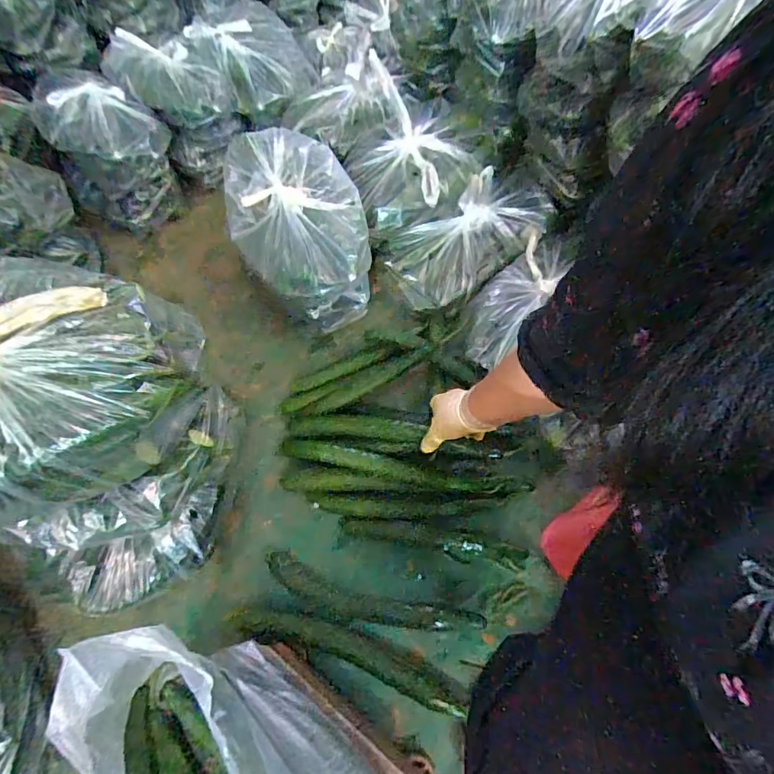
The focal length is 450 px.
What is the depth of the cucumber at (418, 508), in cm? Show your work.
Edges: (308, 500), (498, 505)
True size ~ 29.7 cm
Size in pixels = sqrt((498 - 308)**2 + (505 - 500)**2) = 190 px
Distance from the camera = focal length * true size / size in pixels = 450 * 29.7 / 190 = 70.3 cm
